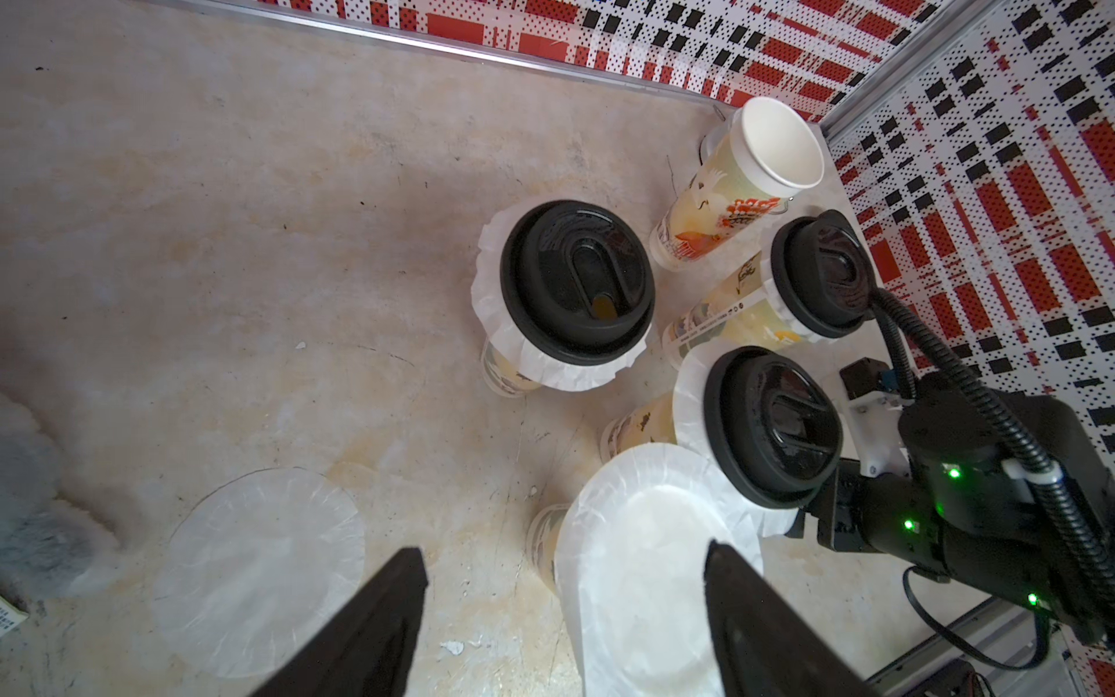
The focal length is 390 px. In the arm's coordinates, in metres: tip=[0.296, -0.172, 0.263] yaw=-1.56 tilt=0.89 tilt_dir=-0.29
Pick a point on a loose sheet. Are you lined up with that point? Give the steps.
Loose sheet: pixel (259, 566)
Where the gripper would land, going straight down: (455, 525)
Error right in the picture: about -0.129 m
Error up in the picture: about -0.023 m
Picture right, in the arm's axes = (cos(yaw), sin(yaw)) = (cos(-1.56), sin(-1.56)) = (0.011, -1.000)
Picture up, in the arm's axes = (-sin(yaw), cos(yaw)) = (1.000, 0.011)
Move = error right * picture right + error up * picture up = -0.129 * (0.011, -1.000) + (-0.023) * (1.000, 0.011) = (-0.024, 0.129) m
Target = tip + move = (0.296, -0.172) + (-0.024, 0.129) = (0.272, -0.043) m
Length of the move = sqrt((-0.024)^2 + 0.129^2) = 0.131 m
Lined up (within 0.02 m)? 0.131 >= 0.02, so no
